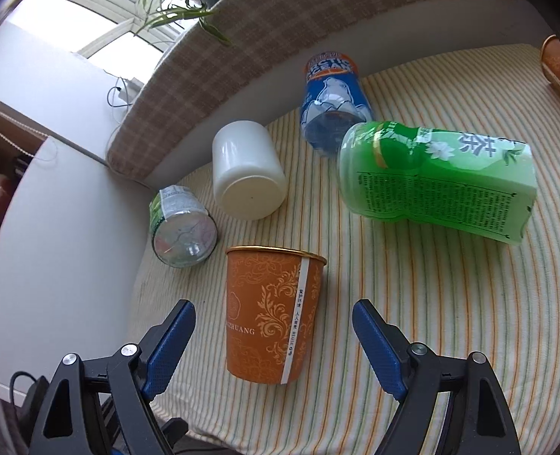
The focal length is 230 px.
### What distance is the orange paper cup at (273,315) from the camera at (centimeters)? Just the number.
11.8

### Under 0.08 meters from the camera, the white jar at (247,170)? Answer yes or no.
No

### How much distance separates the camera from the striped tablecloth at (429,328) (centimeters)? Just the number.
10.7

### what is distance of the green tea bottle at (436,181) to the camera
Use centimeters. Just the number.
9.1

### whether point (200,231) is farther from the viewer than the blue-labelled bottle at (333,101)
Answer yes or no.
Yes

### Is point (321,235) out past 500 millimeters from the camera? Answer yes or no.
No

